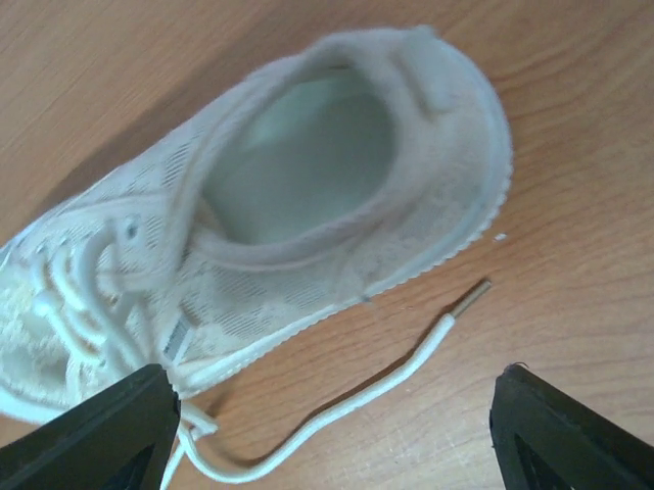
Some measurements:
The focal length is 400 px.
Q1. Suppose the image is cut in two down the middle and only the right piece is saved. Is the small printed tongue label @ (178, 342) in the saved piece?
A1. no

Q2. In the camera view, which side of the small printed tongue label @ (178, 342), right or left, faces away from the gripper?
A2. left

Q3. Treated as a south-up map, would the shoe @ (351, 165) lie to the south of the small printed tongue label @ (178, 342)?
A3. yes

